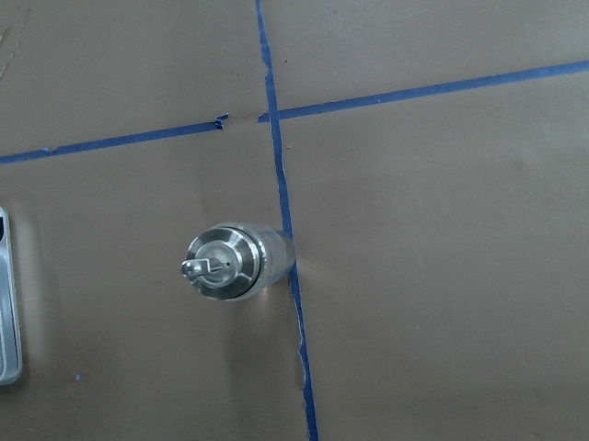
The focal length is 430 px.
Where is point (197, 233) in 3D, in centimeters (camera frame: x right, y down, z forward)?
(-10.9, 1.6, 47.2)

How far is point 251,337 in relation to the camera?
46.2 cm

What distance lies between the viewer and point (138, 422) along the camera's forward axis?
18.63 inches

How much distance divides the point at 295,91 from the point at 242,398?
1.111ft

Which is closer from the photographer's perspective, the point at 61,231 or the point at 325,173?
the point at 325,173

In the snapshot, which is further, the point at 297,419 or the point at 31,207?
the point at 31,207

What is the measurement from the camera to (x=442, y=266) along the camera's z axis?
44.2 centimetres

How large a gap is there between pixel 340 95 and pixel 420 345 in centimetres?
27.8

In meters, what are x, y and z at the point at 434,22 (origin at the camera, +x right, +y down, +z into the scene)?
(0.147, -0.208, 0.448)

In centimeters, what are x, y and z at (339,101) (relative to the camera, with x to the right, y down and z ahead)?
(4.7, -12.7, 45.8)

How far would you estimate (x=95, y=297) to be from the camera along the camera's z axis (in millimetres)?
483

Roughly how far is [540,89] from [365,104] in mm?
178

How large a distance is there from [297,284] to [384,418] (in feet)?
0.543

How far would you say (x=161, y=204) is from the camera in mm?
477

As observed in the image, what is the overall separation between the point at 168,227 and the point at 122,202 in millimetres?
61

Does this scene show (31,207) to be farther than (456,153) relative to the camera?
Yes

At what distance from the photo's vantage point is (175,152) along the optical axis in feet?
1.565

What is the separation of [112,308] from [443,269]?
365 mm

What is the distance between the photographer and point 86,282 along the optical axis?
48.5 centimetres

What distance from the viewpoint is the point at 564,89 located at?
43.2 centimetres

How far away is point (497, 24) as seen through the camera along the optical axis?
0.441m
